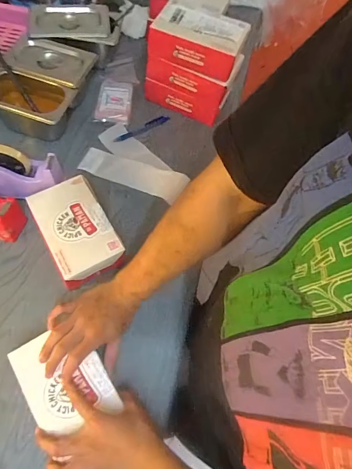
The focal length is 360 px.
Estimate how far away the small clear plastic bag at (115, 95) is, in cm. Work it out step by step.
Endpoints: (126, 58), (109, 123)
Actual size ≈ 15.6 cm
Size in the image = √((126 − 109)² + (123 − 58)²) = 67 px
Depth = focal length × actual size ÷ size in the image = 360 × 15.6 ÷ 67 = 83.8 cm
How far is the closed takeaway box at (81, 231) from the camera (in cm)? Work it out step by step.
Endpoints: (56, 185), (98, 273)
Actual size ≈ 17.5 cm
Size in the image = √((98 − 56)² + (273 − 185)²) = 98 px
Depth = focal length × actual size ÷ size in the image = 360 × 17.5 ÷ 98 = 64.3 cm
